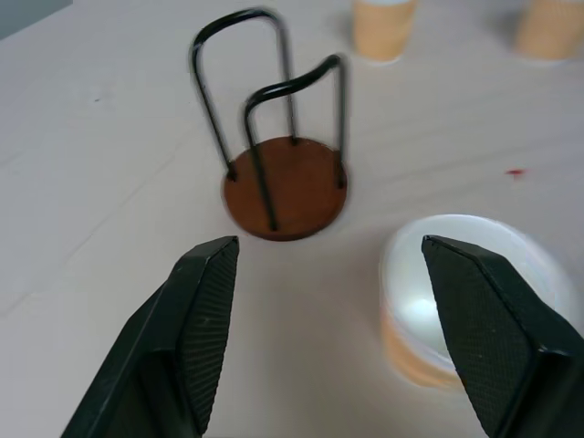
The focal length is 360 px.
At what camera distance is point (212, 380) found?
7.5 centimetres

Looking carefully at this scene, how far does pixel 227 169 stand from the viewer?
30.6cm

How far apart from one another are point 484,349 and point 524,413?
0.48 inches

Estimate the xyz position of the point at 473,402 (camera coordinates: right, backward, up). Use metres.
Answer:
(0.038, -0.075, -0.039)

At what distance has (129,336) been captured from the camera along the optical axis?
0.063 meters

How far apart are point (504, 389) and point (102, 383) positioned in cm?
7.1

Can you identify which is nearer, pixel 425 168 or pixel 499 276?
pixel 499 276

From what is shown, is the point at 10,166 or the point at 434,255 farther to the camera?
the point at 10,166

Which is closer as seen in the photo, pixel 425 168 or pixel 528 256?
pixel 528 256

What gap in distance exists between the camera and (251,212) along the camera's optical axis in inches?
11.34

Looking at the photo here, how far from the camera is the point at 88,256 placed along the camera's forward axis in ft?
0.968

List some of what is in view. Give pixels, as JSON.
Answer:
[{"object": "holder", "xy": [286, 187]}]

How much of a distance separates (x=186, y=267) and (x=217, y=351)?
2.0 cm

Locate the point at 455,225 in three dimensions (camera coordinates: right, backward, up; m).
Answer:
(0.077, -0.170, -0.002)

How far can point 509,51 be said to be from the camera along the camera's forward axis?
37.0cm

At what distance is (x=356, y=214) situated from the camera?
283 mm

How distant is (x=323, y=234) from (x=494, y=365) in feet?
0.686

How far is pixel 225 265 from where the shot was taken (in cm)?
9.0
